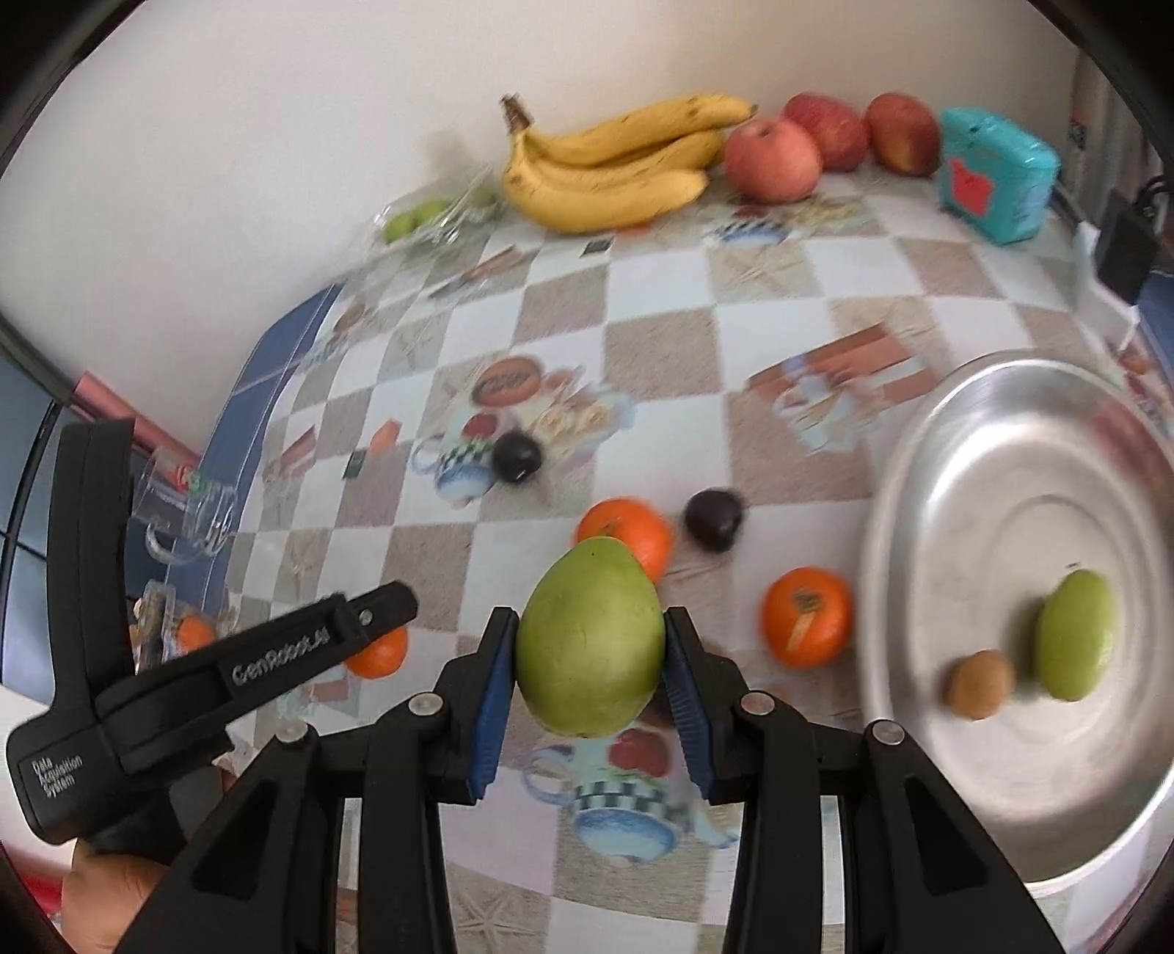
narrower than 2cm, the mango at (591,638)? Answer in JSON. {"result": false}
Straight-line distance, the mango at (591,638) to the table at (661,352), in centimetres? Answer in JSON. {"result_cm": 18.1}
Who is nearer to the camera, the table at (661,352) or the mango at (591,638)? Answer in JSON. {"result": "mango"}
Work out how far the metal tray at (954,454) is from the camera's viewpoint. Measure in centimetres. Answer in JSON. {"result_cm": 14.5}
